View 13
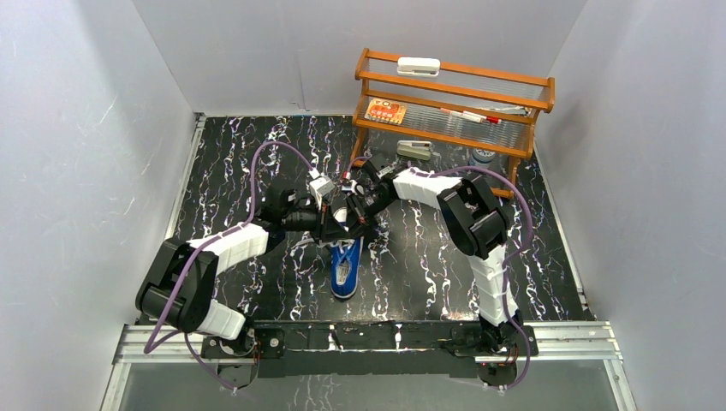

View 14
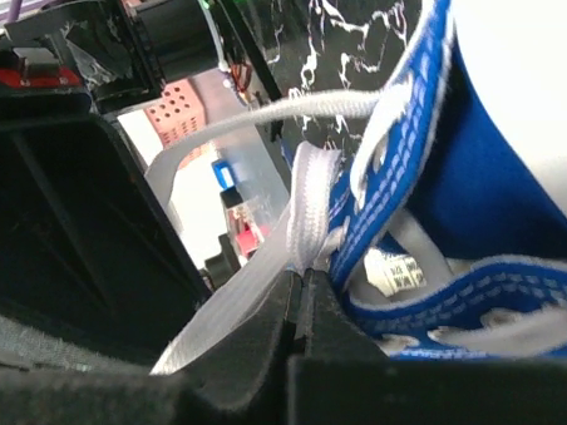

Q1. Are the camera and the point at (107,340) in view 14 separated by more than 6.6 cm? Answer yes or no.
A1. yes

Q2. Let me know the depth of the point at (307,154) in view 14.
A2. 14.7 cm

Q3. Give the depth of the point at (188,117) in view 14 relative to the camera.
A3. 81.9 cm

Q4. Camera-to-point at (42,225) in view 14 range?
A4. 12.6 cm

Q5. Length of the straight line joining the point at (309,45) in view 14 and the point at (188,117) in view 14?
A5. 56.3 cm

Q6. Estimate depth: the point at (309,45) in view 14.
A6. 28.0 cm

